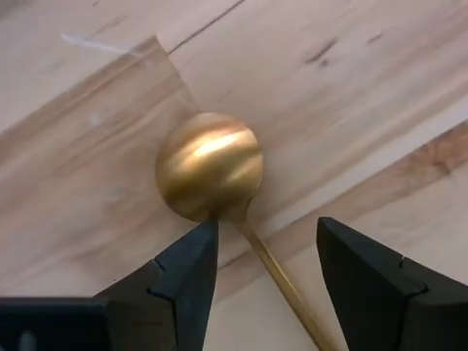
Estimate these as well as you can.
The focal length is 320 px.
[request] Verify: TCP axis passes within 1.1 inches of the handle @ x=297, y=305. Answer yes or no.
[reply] no
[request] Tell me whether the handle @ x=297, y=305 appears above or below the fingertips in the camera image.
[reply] below
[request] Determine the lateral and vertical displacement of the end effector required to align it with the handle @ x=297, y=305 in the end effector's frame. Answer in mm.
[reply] right by 14 millimeters, down by 43 millimeters
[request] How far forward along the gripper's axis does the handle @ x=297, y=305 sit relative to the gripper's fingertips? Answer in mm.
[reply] 13 millimeters
